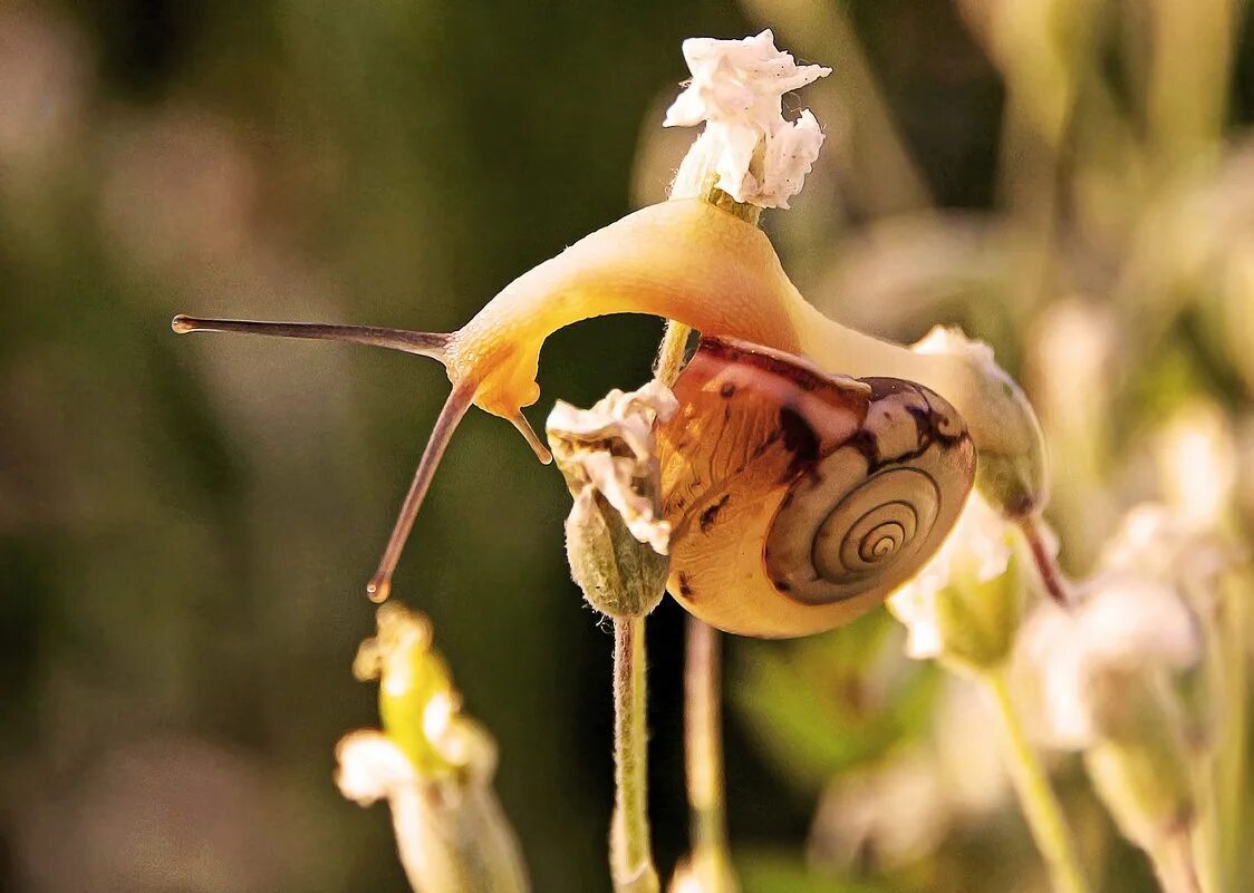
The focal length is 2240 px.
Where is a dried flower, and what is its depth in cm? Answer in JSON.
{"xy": [1130, 673], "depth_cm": 11.5}
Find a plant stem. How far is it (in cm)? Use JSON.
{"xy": [629, 765], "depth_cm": 9.2}
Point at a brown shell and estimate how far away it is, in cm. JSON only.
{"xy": [801, 488], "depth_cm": 9.1}
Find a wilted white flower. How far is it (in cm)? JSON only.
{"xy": [427, 765], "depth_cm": 11.3}
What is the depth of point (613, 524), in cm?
8.8
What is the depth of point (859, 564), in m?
0.092
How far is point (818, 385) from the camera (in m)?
0.091
